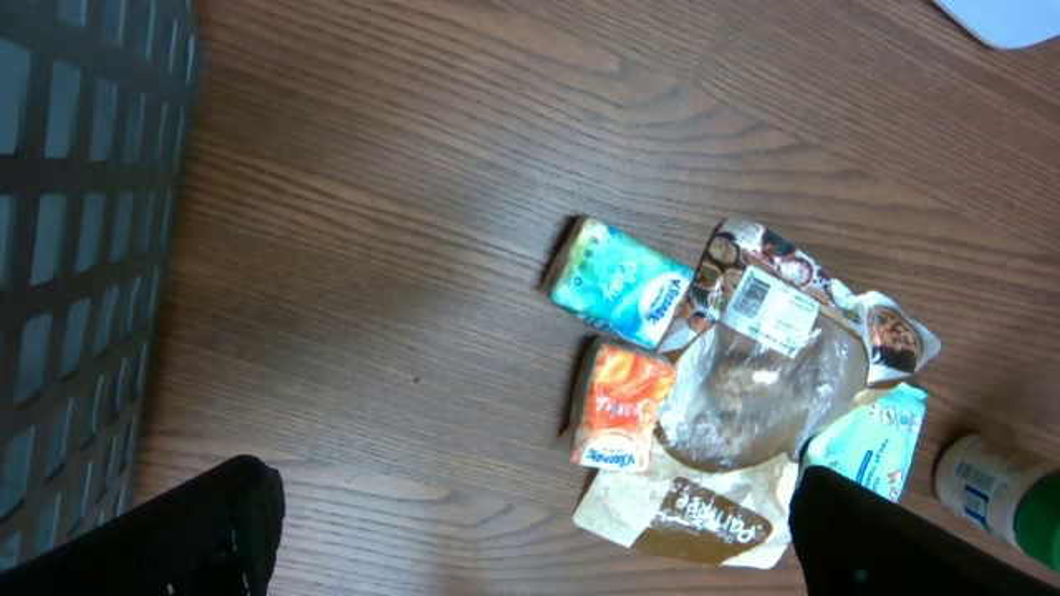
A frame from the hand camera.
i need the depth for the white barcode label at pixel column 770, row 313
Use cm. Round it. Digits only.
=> 33
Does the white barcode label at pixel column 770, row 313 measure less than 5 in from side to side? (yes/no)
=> Yes
